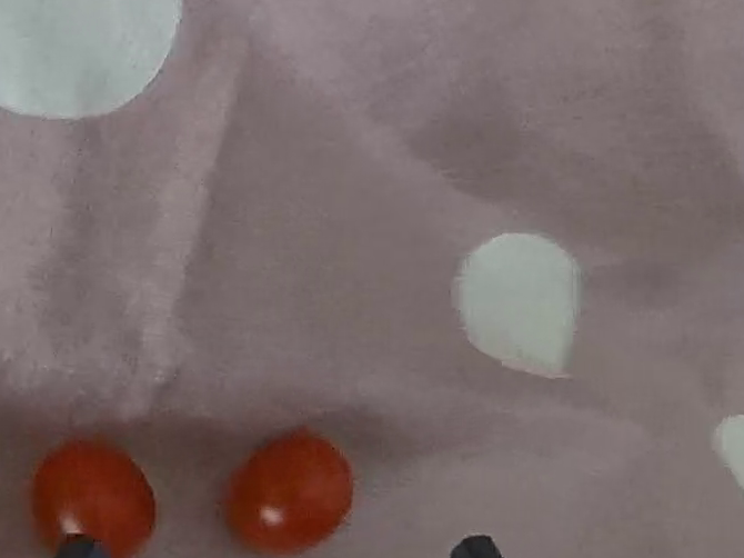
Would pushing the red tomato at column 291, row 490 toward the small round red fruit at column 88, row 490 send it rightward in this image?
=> no
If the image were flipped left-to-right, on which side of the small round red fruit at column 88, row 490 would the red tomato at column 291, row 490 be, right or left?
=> left
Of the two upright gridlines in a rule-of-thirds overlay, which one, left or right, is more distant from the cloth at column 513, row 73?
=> left
